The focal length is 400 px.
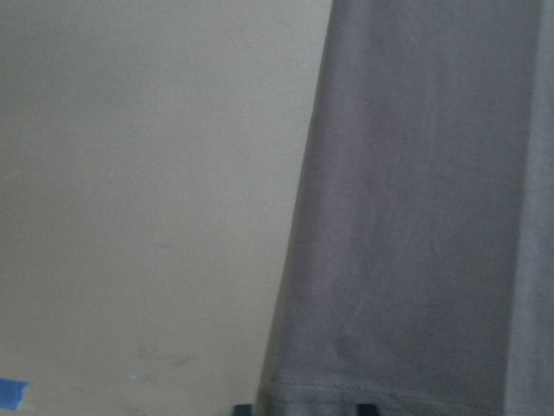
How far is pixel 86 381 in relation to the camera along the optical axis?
14.9 cm

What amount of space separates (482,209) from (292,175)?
0.291ft

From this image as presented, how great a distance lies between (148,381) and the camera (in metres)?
0.153

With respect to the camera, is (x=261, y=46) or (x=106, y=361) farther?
(x=261, y=46)

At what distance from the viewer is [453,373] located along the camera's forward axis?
17.1 centimetres

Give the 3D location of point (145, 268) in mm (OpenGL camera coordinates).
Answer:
(-51, -23, -157)

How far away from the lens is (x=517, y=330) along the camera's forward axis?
17.8cm

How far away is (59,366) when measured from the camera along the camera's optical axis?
0.487ft

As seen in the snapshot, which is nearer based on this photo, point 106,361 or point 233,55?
point 106,361

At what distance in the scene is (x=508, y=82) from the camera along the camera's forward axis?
0.192 meters

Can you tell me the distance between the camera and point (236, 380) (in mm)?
158

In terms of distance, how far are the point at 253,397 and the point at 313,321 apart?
0.124 ft

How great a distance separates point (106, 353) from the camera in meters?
0.152

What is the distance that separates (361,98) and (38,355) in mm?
166

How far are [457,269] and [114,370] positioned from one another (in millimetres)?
147

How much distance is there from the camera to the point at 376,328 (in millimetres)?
169

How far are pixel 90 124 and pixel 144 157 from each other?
0.98 inches

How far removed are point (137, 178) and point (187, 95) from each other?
40 mm

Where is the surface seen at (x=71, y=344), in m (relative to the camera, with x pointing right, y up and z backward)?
(-0.077, -0.050, -0.150)

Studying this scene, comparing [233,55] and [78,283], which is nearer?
[78,283]

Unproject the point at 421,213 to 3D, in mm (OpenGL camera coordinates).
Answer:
(64, -1, -178)
